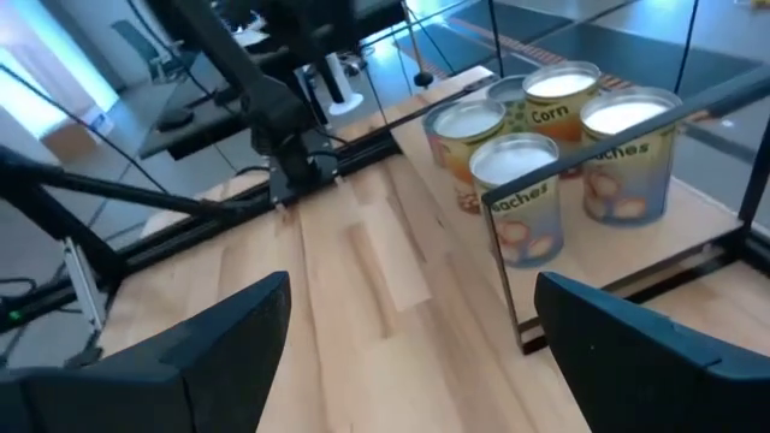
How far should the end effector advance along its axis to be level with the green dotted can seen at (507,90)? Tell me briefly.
Roughly 38.0 centimetres ahead of the tips.

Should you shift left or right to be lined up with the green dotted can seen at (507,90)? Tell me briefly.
Right, I think.

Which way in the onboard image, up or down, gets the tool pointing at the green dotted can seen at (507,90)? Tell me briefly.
Up from the camera's view.

